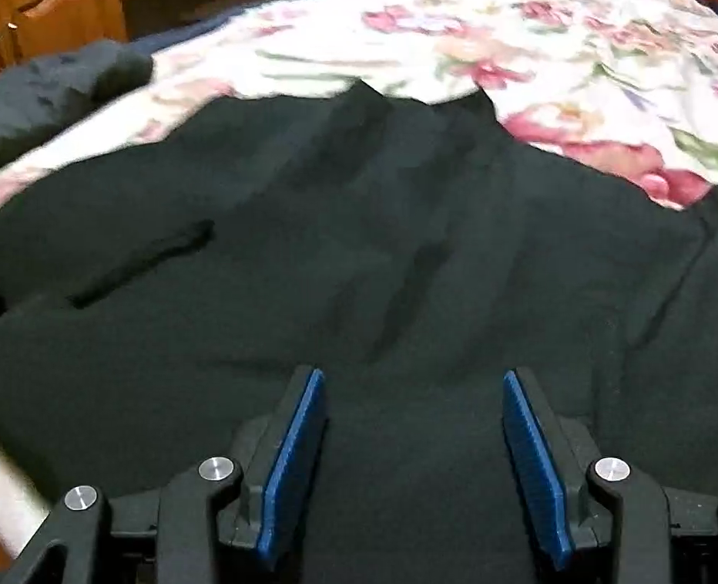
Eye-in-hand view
Q: distance from camera to the spot at pixel <168, 227>?
(A) 0.063 metres (B) 0.117 metres (C) 0.218 metres (D) 0.034 metres
A: C
Q: distance from camera to the spot at pixel <650, 87>?
(A) 0.234 metres (B) 0.869 metres (C) 0.451 metres
A: C
Q: distance from camera to the spot at pixel <664, 184>?
(A) 1.055 metres (B) 0.299 metres (C) 0.562 metres
A: B
Q: distance from camera to the spot at pixel <179, 442>?
(A) 0.269 metres (B) 0.133 metres
A: B
Q: distance from camera to the spot at pixel <521, 6>?
(A) 0.804 metres (B) 1.714 metres
A: A
Q: distance from camera to the spot at pixel <123, 59>?
(A) 0.124 metres (B) 0.245 metres (C) 0.063 metres (D) 0.484 metres
A: D
